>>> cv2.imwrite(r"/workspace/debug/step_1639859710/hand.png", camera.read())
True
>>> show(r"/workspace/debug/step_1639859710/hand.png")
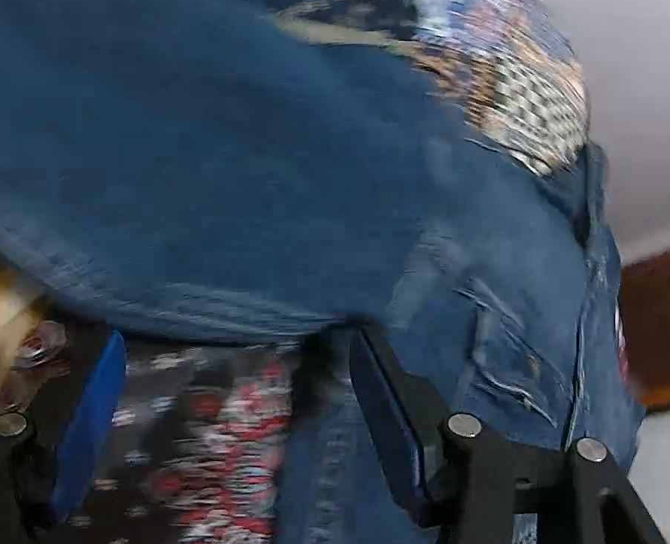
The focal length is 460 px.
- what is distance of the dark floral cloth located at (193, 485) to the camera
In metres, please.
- 0.146 m
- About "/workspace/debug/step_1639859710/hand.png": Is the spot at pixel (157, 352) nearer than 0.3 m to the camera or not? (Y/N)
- Y
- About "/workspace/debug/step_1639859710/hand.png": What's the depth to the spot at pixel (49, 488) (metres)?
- 0.057 m
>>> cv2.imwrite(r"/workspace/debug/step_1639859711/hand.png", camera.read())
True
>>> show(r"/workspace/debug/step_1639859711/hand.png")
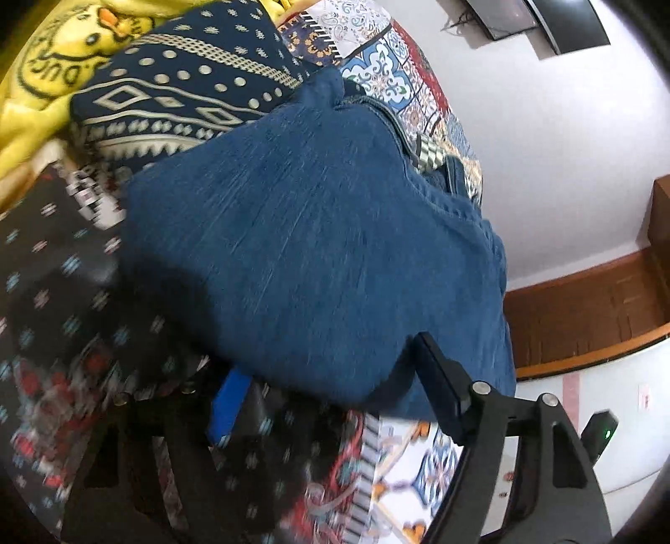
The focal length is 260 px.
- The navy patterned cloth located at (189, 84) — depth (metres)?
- 0.096 m
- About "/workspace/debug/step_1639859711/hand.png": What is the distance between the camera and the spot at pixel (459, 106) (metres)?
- 1.009 m
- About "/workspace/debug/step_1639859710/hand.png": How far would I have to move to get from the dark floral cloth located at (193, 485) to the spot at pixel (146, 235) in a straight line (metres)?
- 0.091 m
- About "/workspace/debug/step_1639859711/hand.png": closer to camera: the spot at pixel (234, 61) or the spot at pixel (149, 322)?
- the spot at pixel (149, 322)
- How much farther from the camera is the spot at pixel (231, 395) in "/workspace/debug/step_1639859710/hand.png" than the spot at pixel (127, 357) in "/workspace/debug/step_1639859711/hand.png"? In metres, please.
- 0.096 m
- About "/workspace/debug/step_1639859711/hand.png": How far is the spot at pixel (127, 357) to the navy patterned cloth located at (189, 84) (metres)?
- 0.137 m
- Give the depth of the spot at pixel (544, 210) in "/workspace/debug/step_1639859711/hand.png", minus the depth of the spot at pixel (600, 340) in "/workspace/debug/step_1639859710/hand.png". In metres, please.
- 0.937 m
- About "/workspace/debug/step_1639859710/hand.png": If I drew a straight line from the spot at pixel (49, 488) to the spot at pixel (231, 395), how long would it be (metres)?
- 0.107 m
